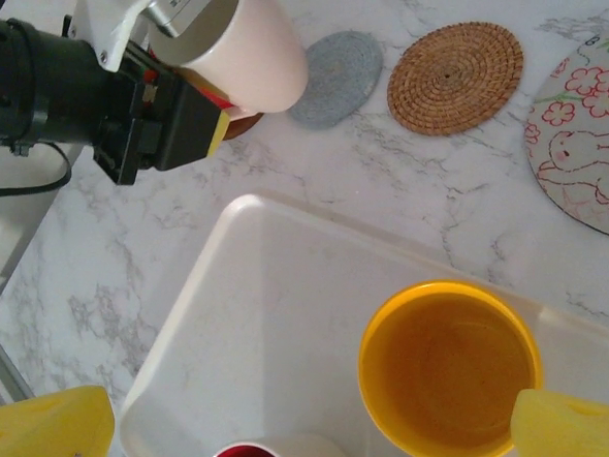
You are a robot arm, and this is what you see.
(1) Reading the image from its top edge downward, does the yellow cup at pixel x=448, y=372 come after the white cup at pixel x=250, y=47?
Solution: yes
(2) Would the right arm have the shorter reach to the bunny-print coaster at pixel x=587, y=155, if arms stood at the photo's left and right edges?
Solution: yes
